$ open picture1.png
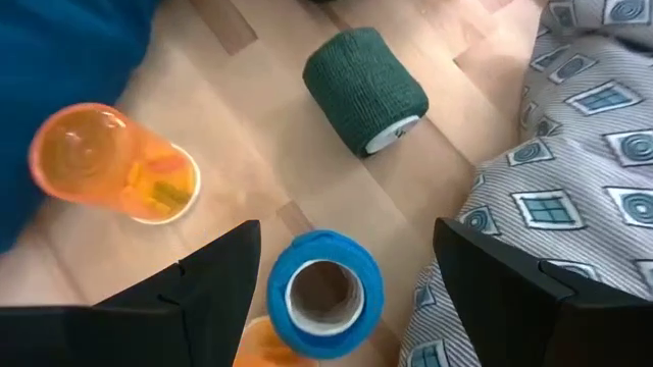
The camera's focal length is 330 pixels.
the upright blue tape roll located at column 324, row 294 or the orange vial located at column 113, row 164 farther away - the upright blue tape roll
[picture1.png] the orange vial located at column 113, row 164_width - 41 millimetres
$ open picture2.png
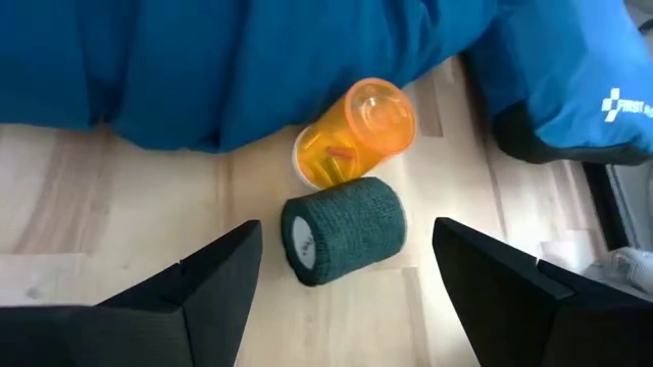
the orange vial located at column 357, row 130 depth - 147 millimetres
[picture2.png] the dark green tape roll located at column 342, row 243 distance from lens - 149 millimetres
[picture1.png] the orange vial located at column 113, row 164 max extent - 74 millimetres
